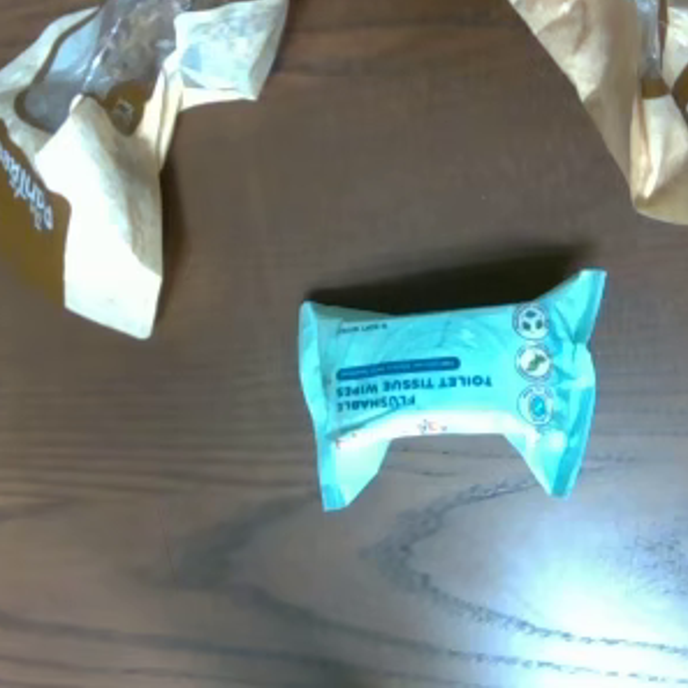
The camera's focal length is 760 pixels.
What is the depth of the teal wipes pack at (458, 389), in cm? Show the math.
Actual size ≈ 11.2 cm
Endpoints: (305, 399), (594, 381)
Apparent size = √((594 - 305)² + (399 - 381)²) = 290 px
Distance = focal length · actual size / apparent size = 760 · 11.2 / 290 = 29.4 cm
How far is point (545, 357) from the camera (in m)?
0.275
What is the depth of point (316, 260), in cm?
34.0
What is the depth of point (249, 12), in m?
0.283
